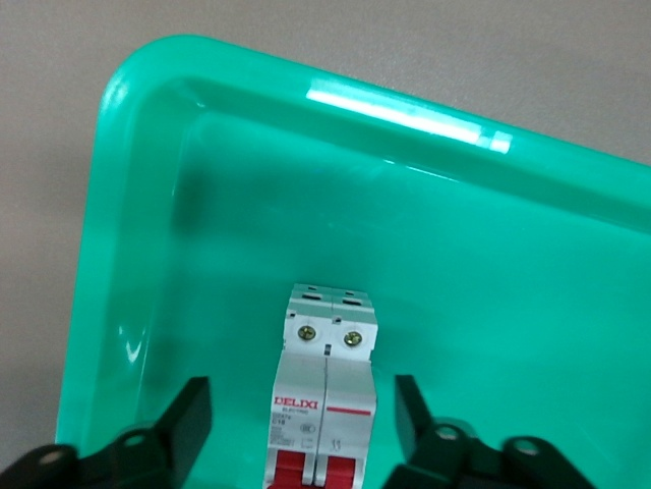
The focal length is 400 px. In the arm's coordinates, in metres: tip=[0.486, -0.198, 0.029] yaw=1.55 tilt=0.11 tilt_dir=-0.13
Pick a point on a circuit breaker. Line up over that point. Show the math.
Circuit breaker: at (326, 398)
Spot straight below the gripper: (301, 389)
Gap right in the picture ≈ 0.011 m
Gap up in the picture ≈ 0.014 m (measured parallel to the ground, though from here the point appears below the landing spot)
Picture right, in the arm's axes = (cos(yaw), sin(yaw)) = (cos(1.55), sin(1.55)) = (0.021, 1.000)
Picture up, in the arm's axes = (-sin(yaw), cos(yaw)) = (-1.000, 0.021)
Move = gap right × picture right + gap up × picture up = 0.011 × (0.021, 1.000) + 0.014 × (-1.000, 0.021) = (-0.014, 0.011) m
Target = tip + move = (0.486, -0.198) + (-0.014, 0.011) = (0.472, -0.187) m
Length of the move = √((-0.014)² + 0.011²) = 0.018 m
Lined up before moving (within 0.02 m)? 0.018 < 0.02, so yes
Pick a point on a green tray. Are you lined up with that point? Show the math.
Green tray: at (133, 204)
Spot straight below the gripper: (301, 389)
Gap right in the picture ≈ -0.067 m
Gap up in the picture ≈ 0.077 m
Picture right, in the arm's axes = (cos(yaw), sin(yaw)) = (cos(1.55), sin(1.55)) = (0.021, 1.000)
Picture up, in the arm's axes = (-sin(yaw), cos(yaw)) = (-1.000, 0.021)
Move = gap right × picture right + gap up × picture up = -0.067 × (0.021, 1.000) + 0.077 × (-1.000, 0.021) = (-0.078, -0.065) m
Target = tip + move = (0.486, -0.198) + (-0.078, -0.065) = (0.408, -0.263) m
Length of the move = √((-0.078)² + (-0.065)²) = 0.102 m
Lined up (within 0.02 m)? 0.102 ≥ 0.02, so no
